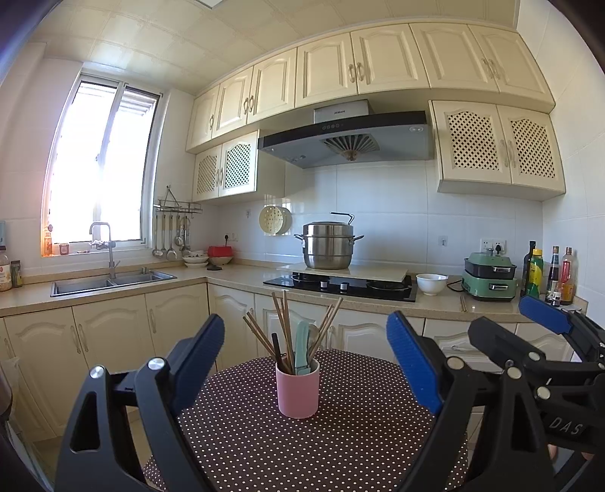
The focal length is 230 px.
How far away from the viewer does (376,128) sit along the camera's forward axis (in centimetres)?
87.5

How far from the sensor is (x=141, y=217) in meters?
1.489

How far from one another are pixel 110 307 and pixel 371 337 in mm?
1187

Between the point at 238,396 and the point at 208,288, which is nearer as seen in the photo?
the point at 238,396

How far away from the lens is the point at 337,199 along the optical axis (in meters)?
1.493

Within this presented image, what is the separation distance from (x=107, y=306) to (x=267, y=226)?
1.246m

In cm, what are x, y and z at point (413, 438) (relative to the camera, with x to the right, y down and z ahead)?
(18.9, 32.1, 27.3)

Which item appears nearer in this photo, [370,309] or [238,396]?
[238,396]

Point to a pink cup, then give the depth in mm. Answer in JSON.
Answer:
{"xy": [298, 392], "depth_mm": 355}

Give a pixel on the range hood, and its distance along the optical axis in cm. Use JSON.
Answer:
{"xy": [346, 140], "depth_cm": 110.4}

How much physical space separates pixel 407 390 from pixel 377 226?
1.078 meters

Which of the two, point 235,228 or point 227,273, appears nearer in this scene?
point 227,273

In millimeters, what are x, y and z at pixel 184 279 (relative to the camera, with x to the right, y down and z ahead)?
(-694, 154, 1227)

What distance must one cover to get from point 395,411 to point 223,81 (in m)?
2.176

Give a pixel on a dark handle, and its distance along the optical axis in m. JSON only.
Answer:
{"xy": [277, 348], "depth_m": 0.385}

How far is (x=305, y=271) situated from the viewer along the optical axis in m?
1.152

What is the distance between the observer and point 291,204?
1.676m

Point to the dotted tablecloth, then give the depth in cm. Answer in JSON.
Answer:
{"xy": [340, 447], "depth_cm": 28.0}

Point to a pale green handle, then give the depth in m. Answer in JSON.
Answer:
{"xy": [301, 348], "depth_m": 0.408}

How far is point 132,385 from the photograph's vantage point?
6.1 centimetres

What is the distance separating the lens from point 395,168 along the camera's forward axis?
128.1 centimetres

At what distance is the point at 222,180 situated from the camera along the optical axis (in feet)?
5.268
